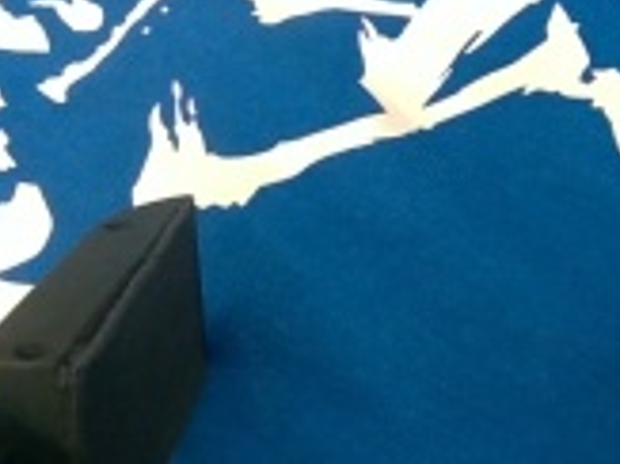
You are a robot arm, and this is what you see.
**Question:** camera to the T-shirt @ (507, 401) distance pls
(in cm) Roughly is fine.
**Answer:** About 13 centimetres from the camera.

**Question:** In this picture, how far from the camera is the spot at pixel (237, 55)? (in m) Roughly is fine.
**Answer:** Looks like 0.13 metres.

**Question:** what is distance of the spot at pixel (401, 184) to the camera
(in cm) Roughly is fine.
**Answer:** Approximately 12 centimetres.

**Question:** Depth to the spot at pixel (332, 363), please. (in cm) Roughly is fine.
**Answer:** It's about 13 centimetres away.

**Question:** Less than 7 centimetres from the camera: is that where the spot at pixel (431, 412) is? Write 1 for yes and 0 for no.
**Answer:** 0

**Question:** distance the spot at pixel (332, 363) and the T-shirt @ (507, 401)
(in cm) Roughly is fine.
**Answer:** About 3 centimetres apart.

